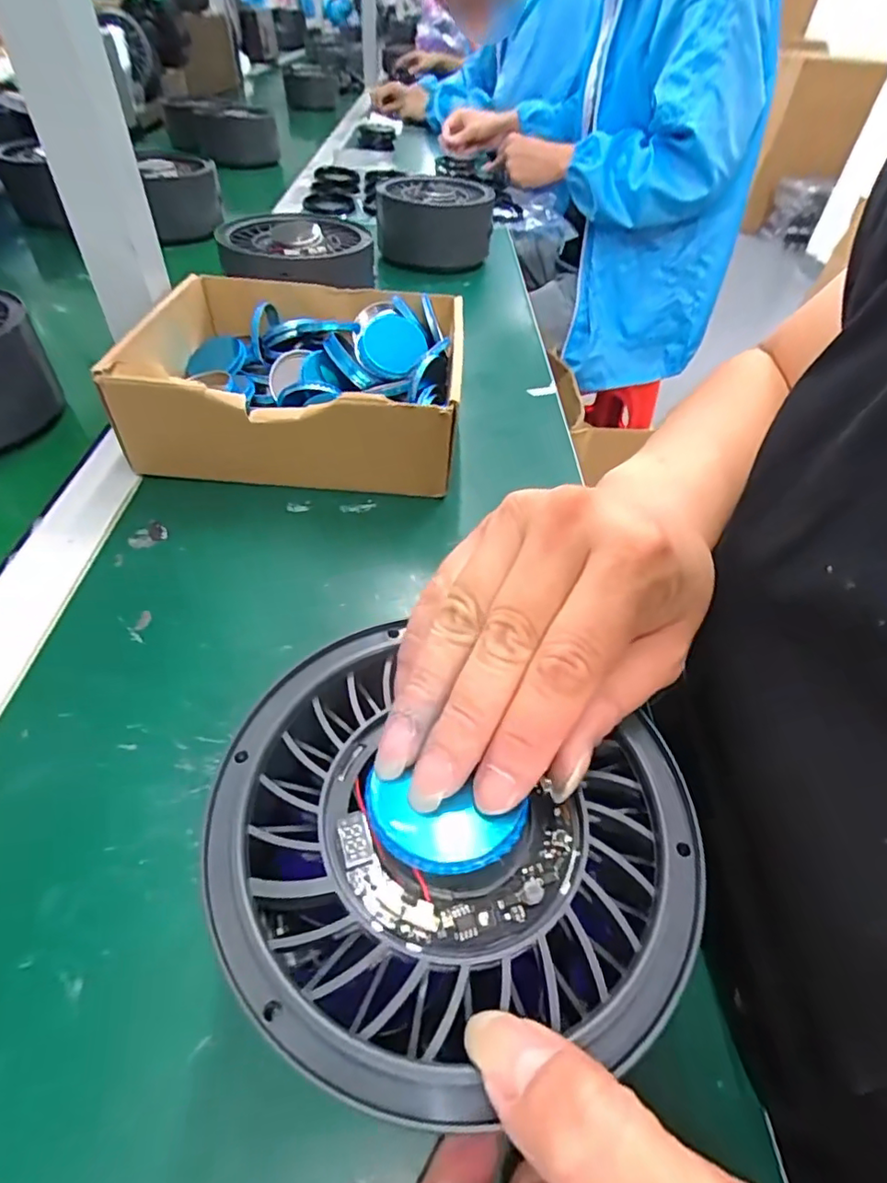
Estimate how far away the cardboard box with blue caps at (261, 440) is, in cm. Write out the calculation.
Endpoints: (92, 369), (460, 399)
True span ~ 26.0 cm
Apparent span = sqrt((460 - 92)**2 + (399 - 369)**2) = 369 px
Focal length ~ 570 px
Distance from the camera = focal length * true span / apparent span = 570 * 26.0 / 369 = 40.2 cm
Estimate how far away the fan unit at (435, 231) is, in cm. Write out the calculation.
Endpoints: (376, 223), (492, 223)
True span ~ 13.8 cm
Apparent span = 492 - 376 = 116 px
Distance from the camera = focal length * true span / apparent span = 570 * 13.8 / 116 = 67.8 cm
